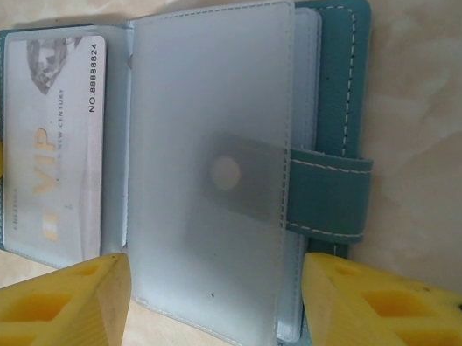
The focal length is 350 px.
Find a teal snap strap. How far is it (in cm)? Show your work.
Position in the image: (328, 193)
Opposite edges: (323, 239), (332, 156)
Span in the image = √((332 - 323)² + (239 - 156)²) = 83 px
Actual span ≈ 2.2 cm
Depth = focal length · actual span / span in the image = 350 · 2.2 / 83 = 9.3 cm
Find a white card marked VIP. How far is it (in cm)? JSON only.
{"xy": [57, 154], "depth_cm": 13.5}
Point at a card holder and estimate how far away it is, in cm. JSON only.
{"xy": [337, 84], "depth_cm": 9.1}
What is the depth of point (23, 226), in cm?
14.7
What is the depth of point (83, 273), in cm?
7.9
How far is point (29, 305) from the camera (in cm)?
7.1
